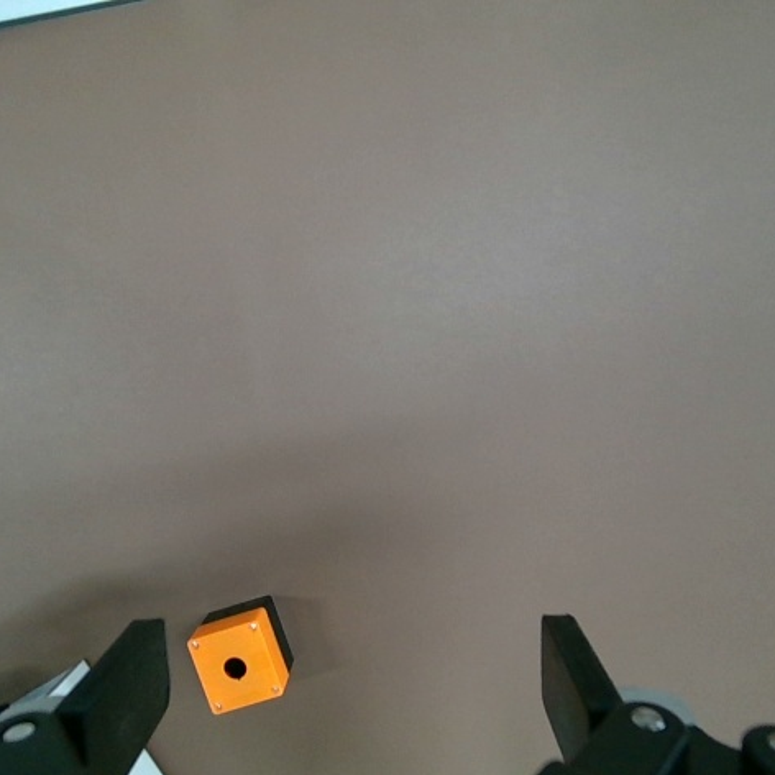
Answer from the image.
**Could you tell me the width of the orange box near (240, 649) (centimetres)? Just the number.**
8.7

